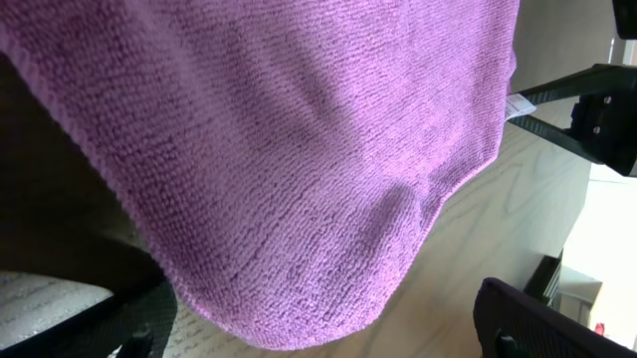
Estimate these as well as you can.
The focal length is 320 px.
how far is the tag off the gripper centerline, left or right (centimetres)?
15.0 centimeters right to line up with the tag.
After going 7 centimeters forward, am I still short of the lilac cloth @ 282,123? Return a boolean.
False
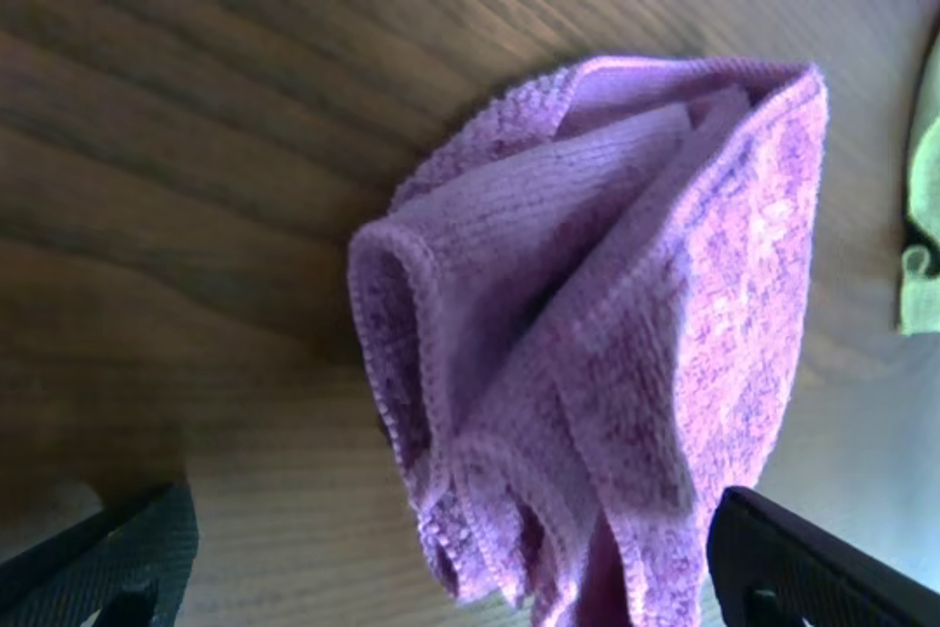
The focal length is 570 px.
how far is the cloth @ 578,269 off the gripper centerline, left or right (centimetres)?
2.7 centimeters right to line up with the cloth @ 578,269.
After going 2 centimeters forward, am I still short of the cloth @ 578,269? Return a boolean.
True
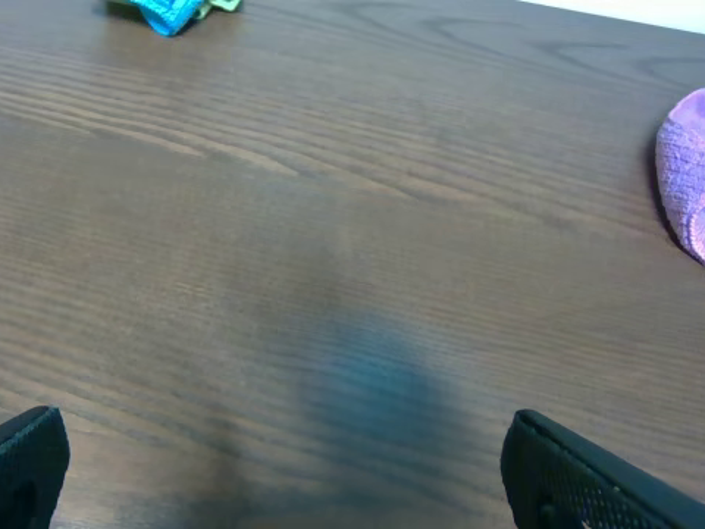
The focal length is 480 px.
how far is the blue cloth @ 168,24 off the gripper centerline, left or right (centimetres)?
9.0 centimeters left to line up with the blue cloth.
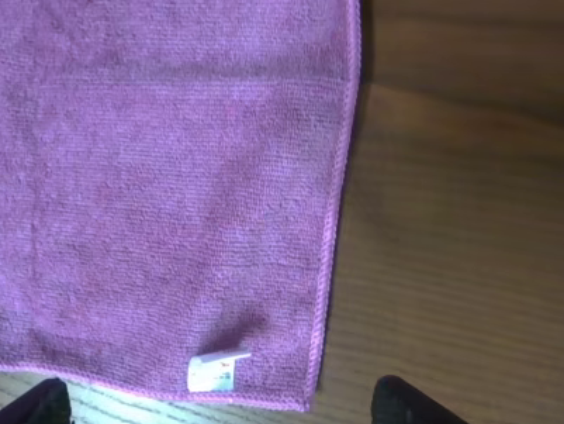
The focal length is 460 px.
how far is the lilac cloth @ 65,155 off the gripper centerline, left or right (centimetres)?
7.0 centimeters left to line up with the lilac cloth.
